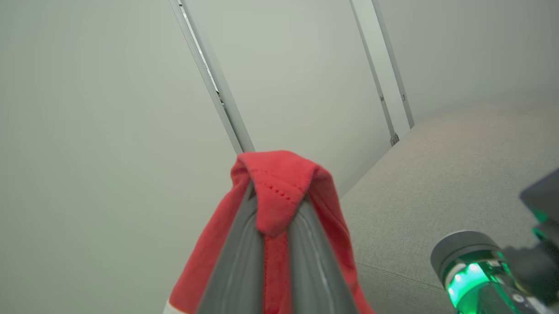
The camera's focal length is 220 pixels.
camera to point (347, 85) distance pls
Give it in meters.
1.153 meters or so.
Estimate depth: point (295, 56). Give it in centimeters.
Roughly 92.6 centimeters from the viewpoint.
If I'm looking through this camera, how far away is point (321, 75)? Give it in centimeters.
Maybe 102.5 centimeters.
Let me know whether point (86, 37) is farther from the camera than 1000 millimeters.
Nope
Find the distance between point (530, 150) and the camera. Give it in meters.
0.494 meters or so.
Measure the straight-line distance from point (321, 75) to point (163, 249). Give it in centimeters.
Just about 91.3 centimeters.
